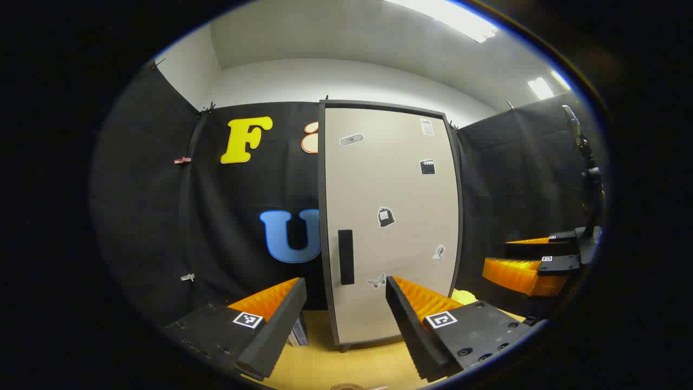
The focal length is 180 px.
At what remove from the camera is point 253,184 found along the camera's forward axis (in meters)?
0.800

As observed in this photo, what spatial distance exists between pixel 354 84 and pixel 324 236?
1458 millimetres

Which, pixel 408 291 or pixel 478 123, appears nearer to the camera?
pixel 408 291

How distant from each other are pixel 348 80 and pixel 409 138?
4.125 ft

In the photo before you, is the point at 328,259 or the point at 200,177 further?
the point at 200,177

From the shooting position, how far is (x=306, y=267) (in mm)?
816

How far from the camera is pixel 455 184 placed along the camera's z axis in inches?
15.91

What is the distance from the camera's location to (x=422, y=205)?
0.391 metres

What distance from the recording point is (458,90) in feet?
5.730

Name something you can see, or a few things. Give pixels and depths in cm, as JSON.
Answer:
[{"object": "cabinet", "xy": [389, 216], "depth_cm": 38.4}, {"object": "black vertical handle", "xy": [346, 257], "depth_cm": 33.9}]

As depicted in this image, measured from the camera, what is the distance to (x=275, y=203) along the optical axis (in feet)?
2.691

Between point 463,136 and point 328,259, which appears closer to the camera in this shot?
point 328,259

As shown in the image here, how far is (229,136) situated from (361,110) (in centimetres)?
81.0

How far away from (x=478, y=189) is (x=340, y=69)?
1721 mm

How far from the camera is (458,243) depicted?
39.5cm

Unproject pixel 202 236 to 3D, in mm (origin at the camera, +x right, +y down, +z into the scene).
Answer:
(-764, 242, 681)

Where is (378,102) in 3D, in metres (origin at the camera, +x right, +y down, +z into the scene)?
(0.097, -0.306, 0.421)

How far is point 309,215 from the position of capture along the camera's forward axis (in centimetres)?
85.5
